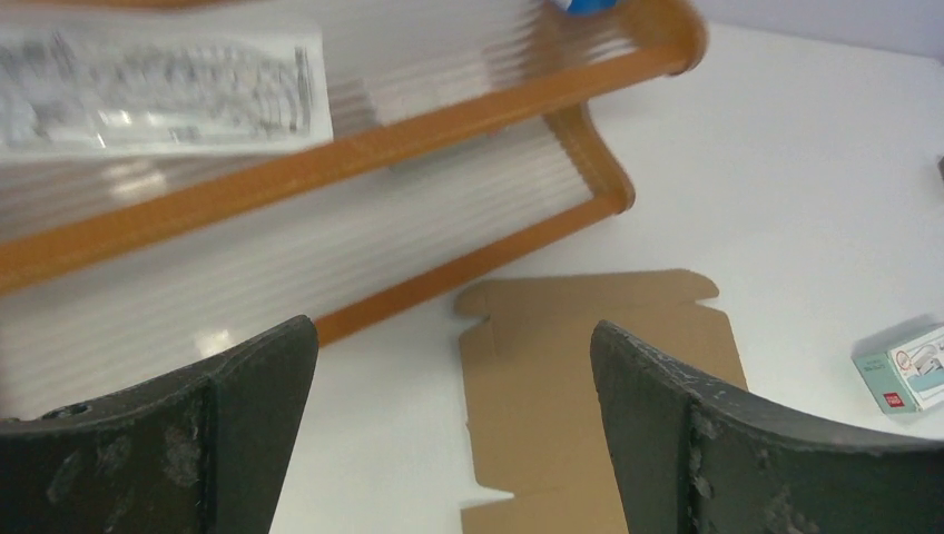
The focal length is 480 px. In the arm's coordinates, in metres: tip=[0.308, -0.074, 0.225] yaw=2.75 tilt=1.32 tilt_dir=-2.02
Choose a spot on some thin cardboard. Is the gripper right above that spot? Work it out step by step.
Thin cardboard: pixel (536, 427)
Spot straight below the gripper: (391, 414)
Offset right in the picture ≈ 0.107 m
Offset up in the picture ≈ -0.005 m
Picture right, in the arm's axes = (cos(yaw), sin(yaw)) = (cos(2.75), sin(2.75)) = (-0.924, 0.382)
Picture up, in the arm's axes = (-sin(yaw), cos(yaw)) = (-0.382, -0.924)
Move = offset right × picture right + offset up × picture up = 0.107 × (-0.924, 0.382) + (-0.005) × (-0.382, -0.924) = (-0.097, 0.045) m
New position = tip + move = (0.308, -0.074) + (-0.097, 0.045) = (0.211, -0.029) m
Length of the move = √((-0.097)² + 0.045²) = 0.107 m
Lined up (within 0.02 m)? 0.107 ≥ 0.02, so no
